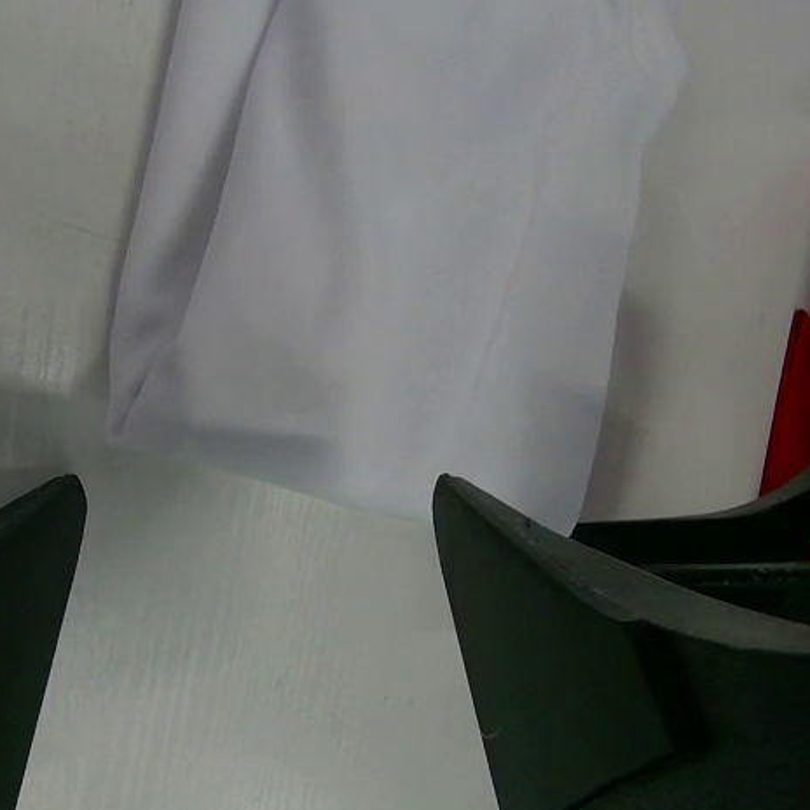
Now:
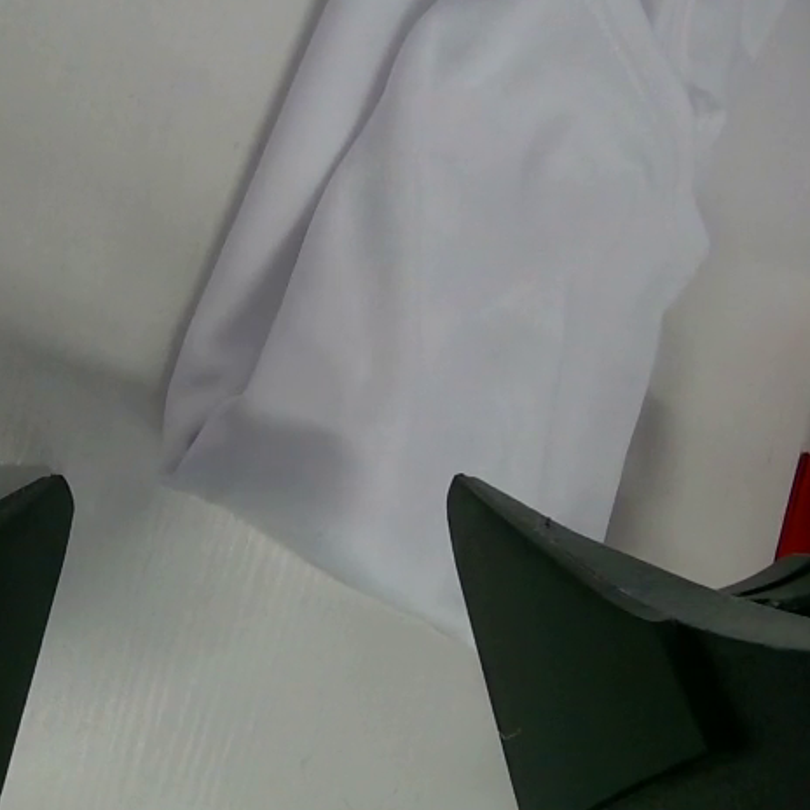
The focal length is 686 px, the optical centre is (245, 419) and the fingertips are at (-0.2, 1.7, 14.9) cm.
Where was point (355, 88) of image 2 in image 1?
out of view
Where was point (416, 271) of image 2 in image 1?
[359, 160]
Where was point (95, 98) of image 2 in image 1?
out of view
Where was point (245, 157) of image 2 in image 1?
[155, 53]
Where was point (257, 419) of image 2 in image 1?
[201, 365]
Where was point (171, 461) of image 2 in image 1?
[118, 419]
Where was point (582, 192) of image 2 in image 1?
[536, 39]
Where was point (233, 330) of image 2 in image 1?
[170, 264]
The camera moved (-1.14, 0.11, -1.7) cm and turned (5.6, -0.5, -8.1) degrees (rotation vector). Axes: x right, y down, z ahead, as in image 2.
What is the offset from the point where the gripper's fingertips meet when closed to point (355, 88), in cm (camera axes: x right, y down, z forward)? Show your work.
In image 1: out of view, so can't triangulate
Depth ≈ 20.0 cm
Right of the camera ≈ 3.3 cm
Down from the camera ≈ -9.8 cm
Offset = (right, down, depth) - fingertips = (3.3, -9.8, 20.0) - (-0.2, 1.7, 14.9) = (3.5, -11.5, 5.1) cm
Between the fingers? no
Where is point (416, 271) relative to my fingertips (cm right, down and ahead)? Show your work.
In image 1: (359, 160)
Lens distortion: small
With the camera's turn undone = (359, 160) rotated by (-5.6, 0.5, 8.1) degrees = (391, 252)
Parallax in x = 391 - 416 = -25 px
Pixels from centre = 391 - 245 = 146 px
Depth = (focal length * move right - pixels from centre * move ahead) / parallax = (686 * (-1.14) - 146 * (-1.7)) / (-25) = (-782.04 - (-248.2)) / (-25) = -533.84 / (-25) = 21.4 cm
Right of the camera = (x - centre x) * depth / focal length = (416 - 245) * 21.4 / 686 = 5.3 cm
Down from the camera = (y - centre y) * depth / focal length = (271 - 419) * 21.4 / 686 = -4.6 cm
Offset = (right, down, depth) - fingertips = (5.3, -4.6, 21.4) - (-0.2, 1.7, 14.9) = (5.5, -6.3, 6.5) cm
Between the fingers? no
